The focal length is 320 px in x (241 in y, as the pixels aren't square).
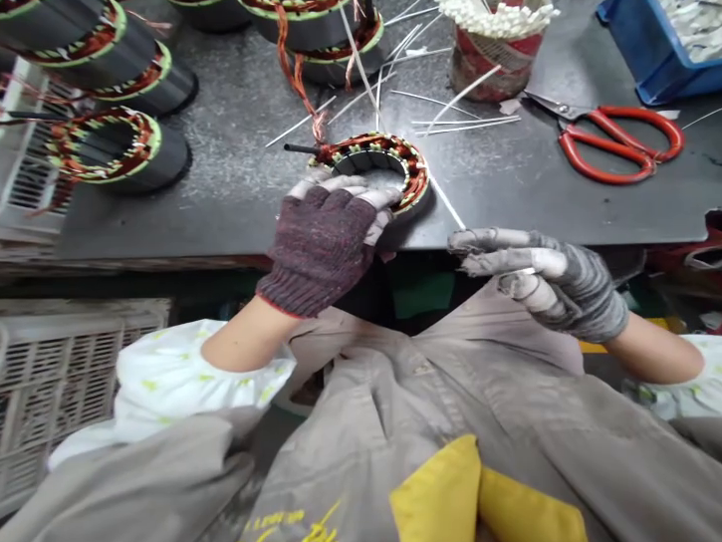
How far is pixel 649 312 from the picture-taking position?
92.1 centimetres

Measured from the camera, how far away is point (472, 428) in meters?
0.230

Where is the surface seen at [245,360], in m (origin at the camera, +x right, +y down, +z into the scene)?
(-0.092, 0.095, 0.291)

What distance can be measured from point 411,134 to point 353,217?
0.197 metres

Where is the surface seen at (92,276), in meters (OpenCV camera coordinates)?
(-0.819, 0.012, 1.128)

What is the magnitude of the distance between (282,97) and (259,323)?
356 millimetres

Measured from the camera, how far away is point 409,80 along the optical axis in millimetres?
344

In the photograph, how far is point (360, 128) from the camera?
35.4 cm

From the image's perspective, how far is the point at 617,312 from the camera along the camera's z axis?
21.5 centimetres

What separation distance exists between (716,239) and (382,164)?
618mm

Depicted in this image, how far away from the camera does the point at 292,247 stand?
25.3cm

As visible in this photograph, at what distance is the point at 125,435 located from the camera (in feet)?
0.827

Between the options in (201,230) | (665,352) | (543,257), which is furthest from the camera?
(201,230)

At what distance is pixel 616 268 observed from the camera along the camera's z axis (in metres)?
0.700

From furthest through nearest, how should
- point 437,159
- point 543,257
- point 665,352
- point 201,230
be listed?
point 201,230, point 437,159, point 665,352, point 543,257

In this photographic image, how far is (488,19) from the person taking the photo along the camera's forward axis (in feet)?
0.674

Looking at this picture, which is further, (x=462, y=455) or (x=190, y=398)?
(x=190, y=398)

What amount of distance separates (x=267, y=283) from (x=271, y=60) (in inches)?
15.44

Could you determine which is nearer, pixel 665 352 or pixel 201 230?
pixel 665 352

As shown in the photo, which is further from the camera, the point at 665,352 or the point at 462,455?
the point at 665,352

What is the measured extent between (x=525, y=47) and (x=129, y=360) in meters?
0.484

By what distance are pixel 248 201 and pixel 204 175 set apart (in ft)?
0.252

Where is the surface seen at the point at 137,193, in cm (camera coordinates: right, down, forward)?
(-26.3, -12.5, 41.0)
